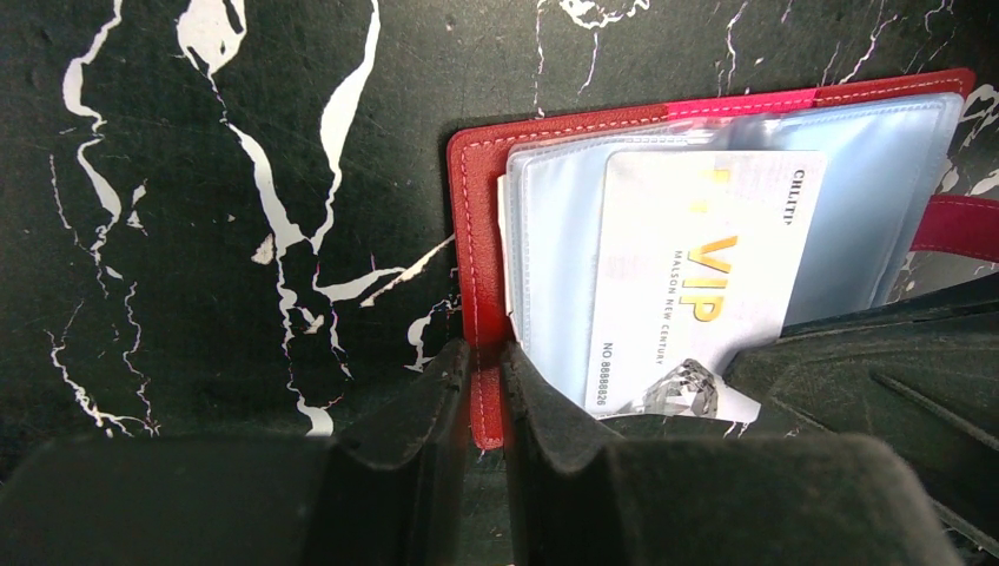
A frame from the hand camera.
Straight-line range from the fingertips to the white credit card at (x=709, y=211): 0.073 meters.
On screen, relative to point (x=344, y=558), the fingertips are higher.
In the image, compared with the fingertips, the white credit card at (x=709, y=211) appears higher.
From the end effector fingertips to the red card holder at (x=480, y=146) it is 0.059 meters.
